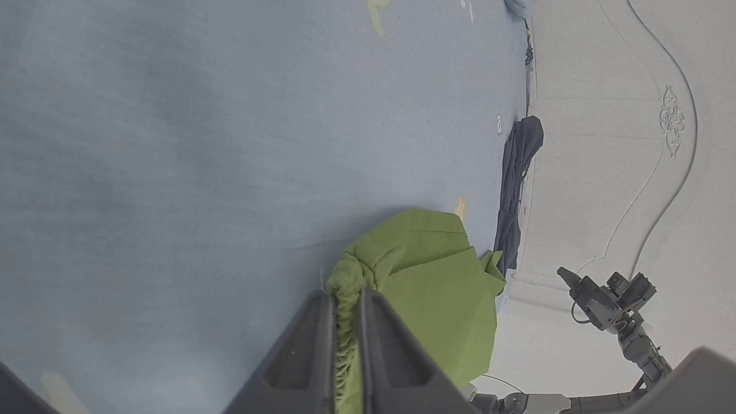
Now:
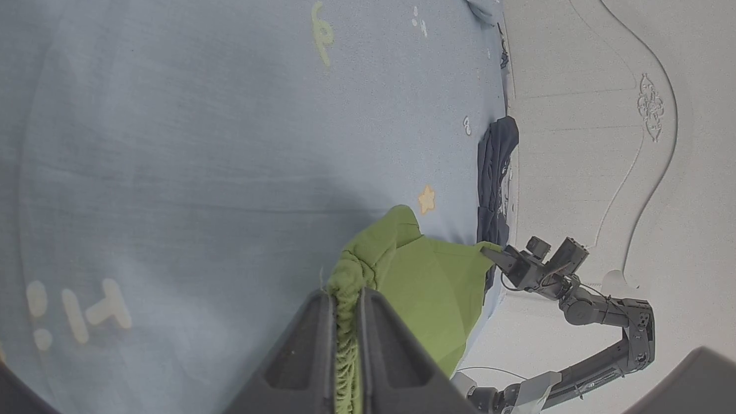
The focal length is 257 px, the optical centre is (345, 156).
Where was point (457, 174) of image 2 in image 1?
[488, 177]
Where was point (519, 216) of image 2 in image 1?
[530, 221]
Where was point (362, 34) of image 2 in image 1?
[419, 5]
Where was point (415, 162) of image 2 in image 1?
[458, 165]
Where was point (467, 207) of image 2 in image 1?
[491, 212]
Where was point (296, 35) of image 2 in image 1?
out of view
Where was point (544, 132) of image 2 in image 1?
[564, 136]
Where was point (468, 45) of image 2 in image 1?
[502, 37]
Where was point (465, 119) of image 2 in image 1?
[498, 116]
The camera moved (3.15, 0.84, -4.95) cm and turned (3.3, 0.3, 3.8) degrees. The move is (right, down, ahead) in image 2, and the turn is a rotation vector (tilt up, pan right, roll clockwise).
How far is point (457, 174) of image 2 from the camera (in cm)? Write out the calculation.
In image 1: (488, 177)
Lens distortion: too large to triangulate
Depth by eye ~ 41.4 cm
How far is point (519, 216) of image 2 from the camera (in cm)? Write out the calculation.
In image 1: (530, 221)
Lens distortion: too large to triangulate
Depth by eye ~ 81.5 cm
